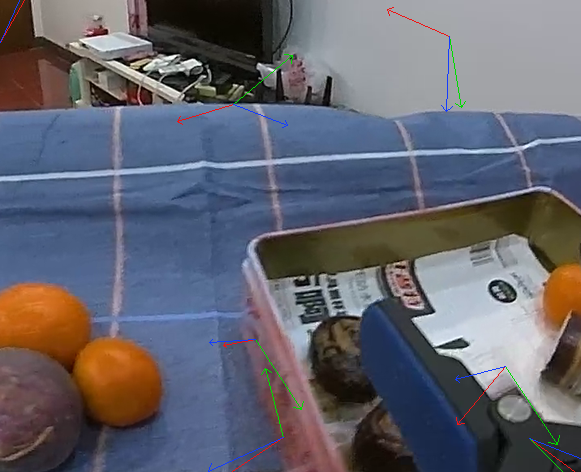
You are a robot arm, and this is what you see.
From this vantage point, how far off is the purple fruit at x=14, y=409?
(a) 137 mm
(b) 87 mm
a
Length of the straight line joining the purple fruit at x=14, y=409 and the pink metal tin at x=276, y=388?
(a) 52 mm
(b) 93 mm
b
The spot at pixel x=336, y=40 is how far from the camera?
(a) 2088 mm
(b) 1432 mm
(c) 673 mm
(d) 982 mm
b
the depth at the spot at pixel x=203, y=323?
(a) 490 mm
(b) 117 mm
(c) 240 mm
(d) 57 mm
c
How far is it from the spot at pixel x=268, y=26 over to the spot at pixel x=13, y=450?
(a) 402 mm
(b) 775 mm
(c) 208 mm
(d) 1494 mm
d
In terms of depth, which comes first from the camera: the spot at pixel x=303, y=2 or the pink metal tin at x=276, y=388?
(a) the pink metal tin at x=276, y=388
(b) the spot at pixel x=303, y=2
a
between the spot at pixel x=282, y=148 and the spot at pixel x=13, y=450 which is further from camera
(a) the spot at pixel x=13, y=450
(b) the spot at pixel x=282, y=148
b
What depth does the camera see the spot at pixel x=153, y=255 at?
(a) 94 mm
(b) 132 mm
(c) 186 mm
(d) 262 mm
d
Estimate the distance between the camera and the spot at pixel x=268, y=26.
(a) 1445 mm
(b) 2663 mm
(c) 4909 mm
a
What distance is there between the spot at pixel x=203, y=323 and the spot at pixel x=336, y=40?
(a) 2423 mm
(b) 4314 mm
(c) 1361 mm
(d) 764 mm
c
